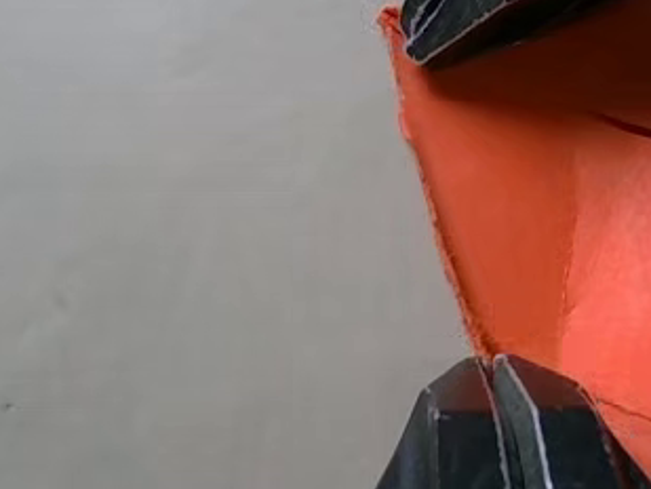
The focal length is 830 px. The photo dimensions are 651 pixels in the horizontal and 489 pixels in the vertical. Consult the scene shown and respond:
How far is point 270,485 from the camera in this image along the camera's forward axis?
99 millimetres

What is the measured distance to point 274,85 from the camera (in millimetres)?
129

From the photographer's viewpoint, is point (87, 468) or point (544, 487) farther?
point (87, 468)

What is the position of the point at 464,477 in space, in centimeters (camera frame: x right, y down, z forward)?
(1.1, 1.9, 6.6)

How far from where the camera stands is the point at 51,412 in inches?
4.27

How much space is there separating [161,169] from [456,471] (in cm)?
7.3

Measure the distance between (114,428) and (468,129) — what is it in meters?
0.062

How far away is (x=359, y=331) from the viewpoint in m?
0.108

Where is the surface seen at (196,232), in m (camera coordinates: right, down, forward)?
(-0.017, -0.001, 0.118)

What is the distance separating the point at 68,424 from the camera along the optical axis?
0.107 metres

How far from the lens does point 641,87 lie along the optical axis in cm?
11.7

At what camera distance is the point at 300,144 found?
12.3cm

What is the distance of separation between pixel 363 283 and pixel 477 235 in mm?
16

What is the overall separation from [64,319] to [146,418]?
0.75 inches

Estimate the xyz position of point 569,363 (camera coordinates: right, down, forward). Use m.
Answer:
(0.030, 0.014, 0.097)

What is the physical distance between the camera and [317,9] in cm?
13.4

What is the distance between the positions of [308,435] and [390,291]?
0.022m

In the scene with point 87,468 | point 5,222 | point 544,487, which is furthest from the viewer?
point 5,222

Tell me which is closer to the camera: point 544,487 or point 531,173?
point 544,487

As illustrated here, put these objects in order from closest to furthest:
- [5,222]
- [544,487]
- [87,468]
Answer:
[544,487], [87,468], [5,222]

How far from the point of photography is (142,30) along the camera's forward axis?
139 mm
